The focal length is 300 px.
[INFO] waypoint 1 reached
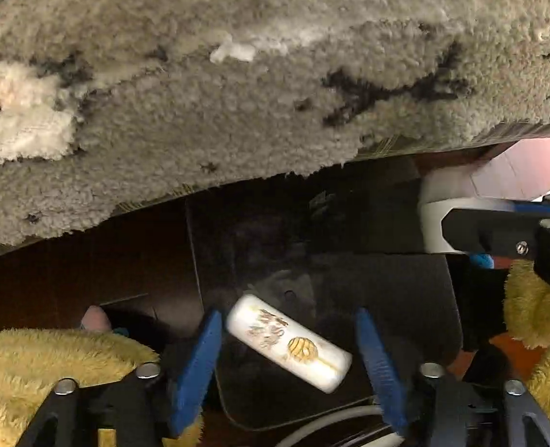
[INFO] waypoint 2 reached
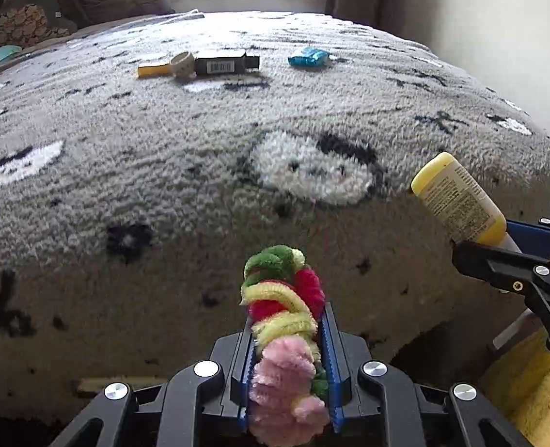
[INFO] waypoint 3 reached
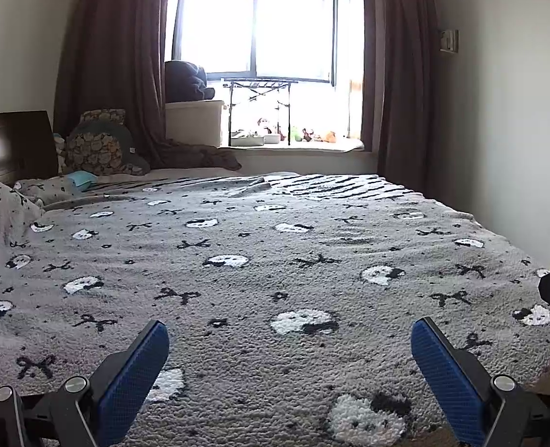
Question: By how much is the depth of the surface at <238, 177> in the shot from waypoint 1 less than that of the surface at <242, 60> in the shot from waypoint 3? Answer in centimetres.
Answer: 212.7 centimetres

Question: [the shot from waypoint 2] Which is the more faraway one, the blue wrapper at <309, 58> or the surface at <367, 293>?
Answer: the blue wrapper at <309, 58>

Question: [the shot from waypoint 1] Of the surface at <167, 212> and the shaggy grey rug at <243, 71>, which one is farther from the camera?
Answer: the surface at <167, 212>

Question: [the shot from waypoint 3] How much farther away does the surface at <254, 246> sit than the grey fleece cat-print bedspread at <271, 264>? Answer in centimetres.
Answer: 9.0 centimetres

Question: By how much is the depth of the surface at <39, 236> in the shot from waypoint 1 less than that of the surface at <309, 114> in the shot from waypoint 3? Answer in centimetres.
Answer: 237.2 centimetres

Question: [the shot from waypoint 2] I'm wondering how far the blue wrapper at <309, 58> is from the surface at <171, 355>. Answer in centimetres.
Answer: 40.3 centimetres

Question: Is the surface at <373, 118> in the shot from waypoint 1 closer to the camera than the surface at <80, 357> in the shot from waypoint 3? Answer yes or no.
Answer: yes

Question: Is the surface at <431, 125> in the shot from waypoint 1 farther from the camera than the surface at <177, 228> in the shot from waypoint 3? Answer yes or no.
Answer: no

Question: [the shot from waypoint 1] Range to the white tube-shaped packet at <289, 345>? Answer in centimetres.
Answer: 10.8 centimetres

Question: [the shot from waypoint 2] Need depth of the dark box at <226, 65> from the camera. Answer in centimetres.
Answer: 33.3 centimetres

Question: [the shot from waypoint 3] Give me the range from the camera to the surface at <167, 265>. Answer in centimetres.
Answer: 59.3 centimetres

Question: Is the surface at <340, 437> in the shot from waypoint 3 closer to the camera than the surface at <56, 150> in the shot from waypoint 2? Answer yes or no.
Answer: no

